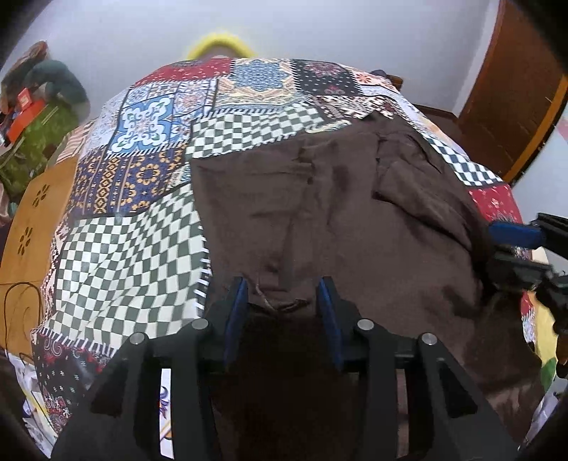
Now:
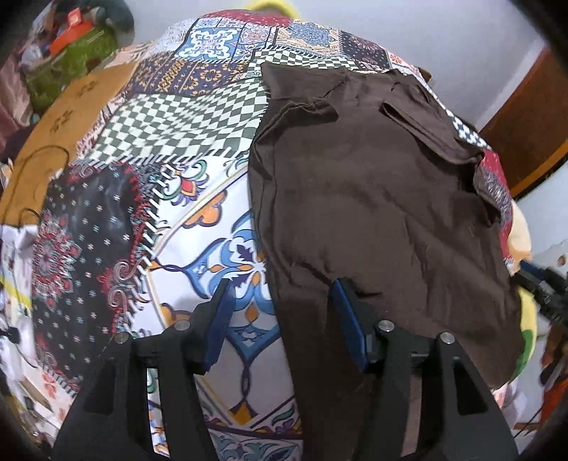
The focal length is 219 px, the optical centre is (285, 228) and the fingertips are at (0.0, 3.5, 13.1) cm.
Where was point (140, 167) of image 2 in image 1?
[100, 356]
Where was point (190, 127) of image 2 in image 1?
[134, 269]
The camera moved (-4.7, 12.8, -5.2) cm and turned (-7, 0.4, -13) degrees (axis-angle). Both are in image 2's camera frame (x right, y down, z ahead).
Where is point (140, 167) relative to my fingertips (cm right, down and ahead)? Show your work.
Match in image 1: (100, 356)
Lens distortion: too large to triangulate
Depth ≈ 18.2 cm
Right of the camera ≈ -14.9 cm
Down from the camera ≈ -6.3 cm
Offset = (right, down, depth) - fingertips = (-14.9, -6.3, 18.2) - (0.0, 3.5, 13.1) = (-14.9, -9.8, 5.1) cm
Between the fingers? no
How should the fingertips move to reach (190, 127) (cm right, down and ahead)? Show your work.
Match in image 1: (134, 269)
Lens distortion: too large to triangulate
Depth ≈ 24.1 cm
Right of the camera ≈ -12.2 cm
Down from the camera ≈ -13.1 cm
Offset = (right, down, depth) - fingertips = (-12.2, -13.1, 24.1) - (0.0, 3.5, 13.1) = (-12.2, -16.6, 11.0) cm
Between the fingers? no
